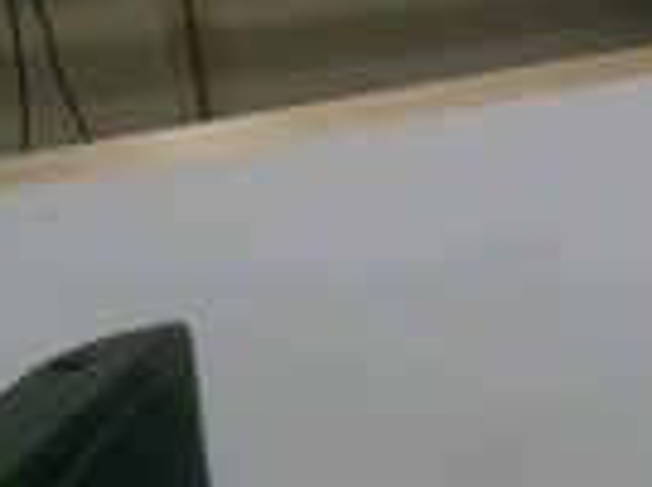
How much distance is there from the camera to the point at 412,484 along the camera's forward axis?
0.812 feet

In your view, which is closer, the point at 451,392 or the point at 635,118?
the point at 451,392

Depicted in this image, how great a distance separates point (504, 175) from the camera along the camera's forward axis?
1.309 ft

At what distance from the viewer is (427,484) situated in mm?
247

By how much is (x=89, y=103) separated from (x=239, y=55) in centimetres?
21.5

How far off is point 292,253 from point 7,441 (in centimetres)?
28.2

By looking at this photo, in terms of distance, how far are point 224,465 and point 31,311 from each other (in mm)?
104

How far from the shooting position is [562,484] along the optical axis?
0.787 ft

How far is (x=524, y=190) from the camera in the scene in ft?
1.268

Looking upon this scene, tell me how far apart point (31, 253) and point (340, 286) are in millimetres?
106

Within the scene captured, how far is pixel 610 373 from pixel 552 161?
145 mm

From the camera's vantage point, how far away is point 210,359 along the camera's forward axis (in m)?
0.306

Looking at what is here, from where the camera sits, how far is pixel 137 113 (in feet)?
5.150

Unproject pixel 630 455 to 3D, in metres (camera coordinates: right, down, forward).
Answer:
(0.073, 0.052, 0.244)

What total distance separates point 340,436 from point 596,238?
12.7 cm

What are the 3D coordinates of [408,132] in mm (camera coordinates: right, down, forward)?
(35, -45, 439)

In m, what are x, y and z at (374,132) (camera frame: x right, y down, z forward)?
(0.021, -0.045, 0.442)

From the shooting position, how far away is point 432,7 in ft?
5.478

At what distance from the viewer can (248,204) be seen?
39.3cm
